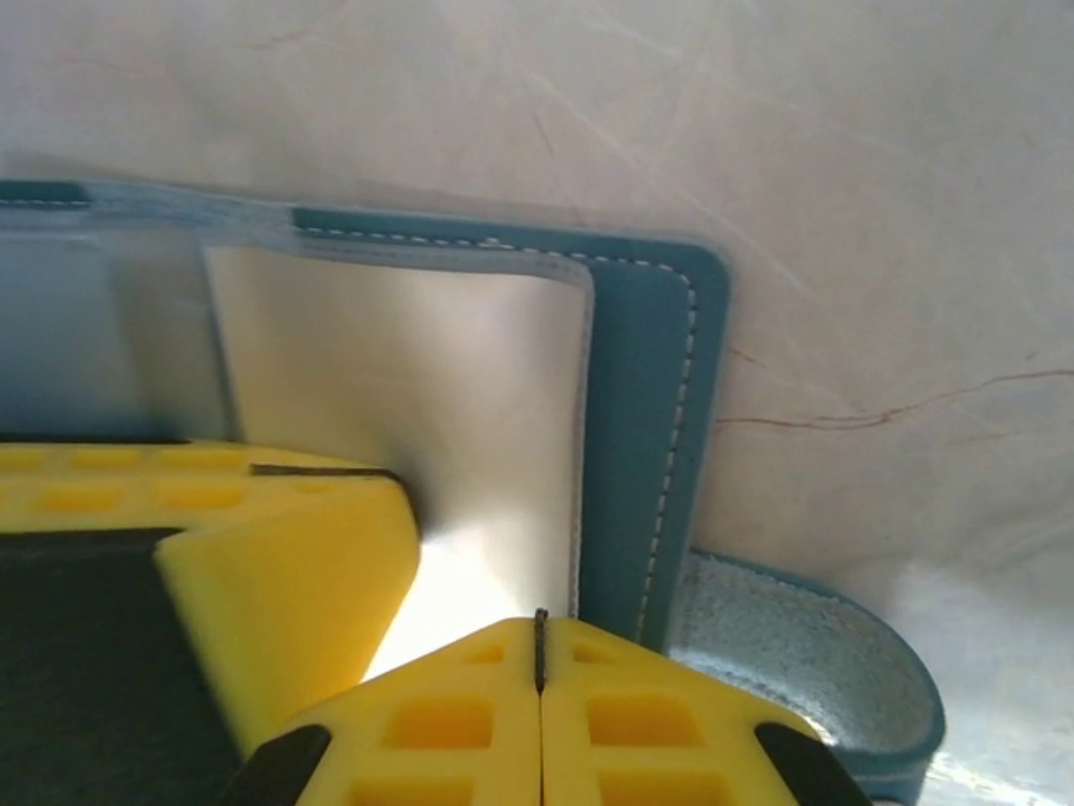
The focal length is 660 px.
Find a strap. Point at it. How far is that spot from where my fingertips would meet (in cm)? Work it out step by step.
Where the fingertips would meet: at (539, 654), depth ≈ 9.3 cm
Strap: at (766, 630), depth ≈ 8.7 cm
Forward = object depth − fingertip depth = 8.7 − 9.3 = -0.6 cm
Right of the fingertips ≈ 3.0 cm
Down from the fingertips ≈ -0.5 cm
Distance = √(forward² + right² + down²) = √((-0.6)² + 3.0² + (-0.5)²) = 3.1 cm
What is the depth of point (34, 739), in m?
0.060
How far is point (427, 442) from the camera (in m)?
0.095
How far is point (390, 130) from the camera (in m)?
0.083
